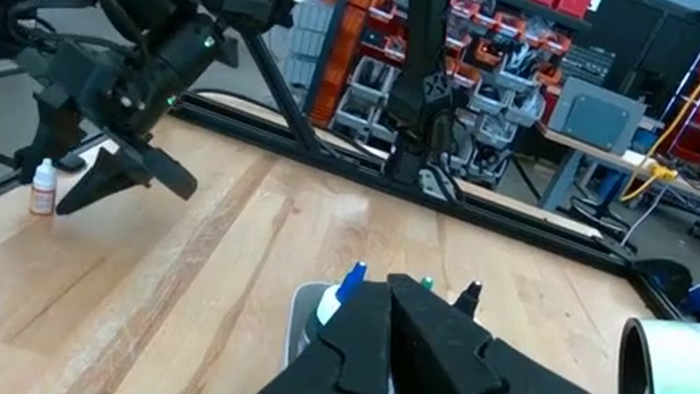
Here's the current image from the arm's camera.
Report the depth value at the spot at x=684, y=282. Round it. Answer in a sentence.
It's roughly 74 cm from the lens.
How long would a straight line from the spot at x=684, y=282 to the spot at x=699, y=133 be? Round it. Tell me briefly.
Best guess: 356 cm.
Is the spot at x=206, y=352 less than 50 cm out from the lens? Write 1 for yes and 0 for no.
1
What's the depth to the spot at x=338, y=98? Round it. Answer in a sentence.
It's 263 cm away.
